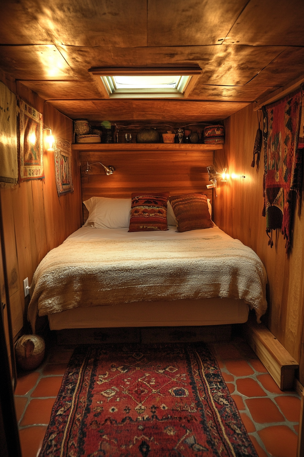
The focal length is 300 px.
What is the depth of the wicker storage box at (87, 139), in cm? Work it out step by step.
Endpoints: (76, 139), (100, 138)
Real size ≈ 30.2 cm
Size in the image = √((100 − 76)² + (139 − 138)²) = 24 px
Depth = focal length × real size / size in the image = 300 × 30.2 / 24 = 377.5 cm
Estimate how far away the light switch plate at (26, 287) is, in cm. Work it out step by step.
Endpoints: (26, 277), (27, 295)
Real size ≈ 13.3 cm
Size in the image = √((27 − 26)² + (295 − 277)²) = 18 px
Depth = focal length × real size / size in the image = 300 × 13.3 / 18 = 221.7 cm
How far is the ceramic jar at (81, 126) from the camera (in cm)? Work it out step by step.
Endpoints: (74, 127), (90, 127)
Real size ≈ 19.1 cm
Size in the image = 90 − 74 = 16 px
Depth = focal length × real size / size in the image = 300 × 19.1 / 16 = 358.1 cm
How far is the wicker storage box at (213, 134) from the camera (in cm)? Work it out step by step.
Endpoints: (203, 134), (224, 134)
Real size ≈ 25.0 cm
Size in the image = 224 − 203 = 21 px
Depth = focal length × real size / size in the image = 300 × 25.0 / 21 = 357.1 cm
